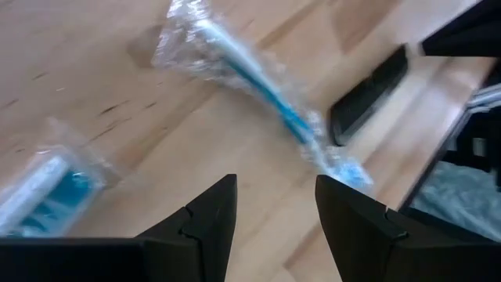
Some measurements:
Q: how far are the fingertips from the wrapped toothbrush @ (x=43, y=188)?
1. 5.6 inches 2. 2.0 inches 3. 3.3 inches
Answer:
3
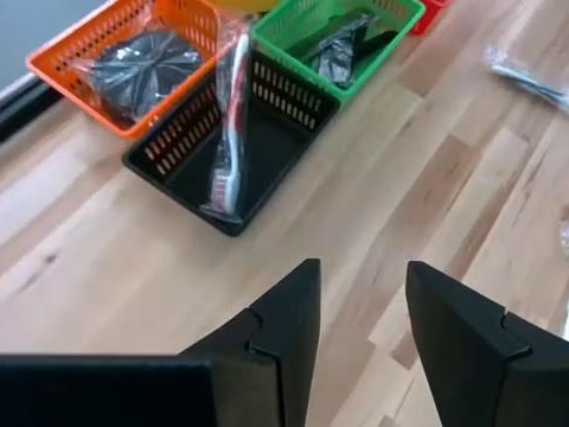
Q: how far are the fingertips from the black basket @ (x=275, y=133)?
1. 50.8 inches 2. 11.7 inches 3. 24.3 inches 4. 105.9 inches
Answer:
2
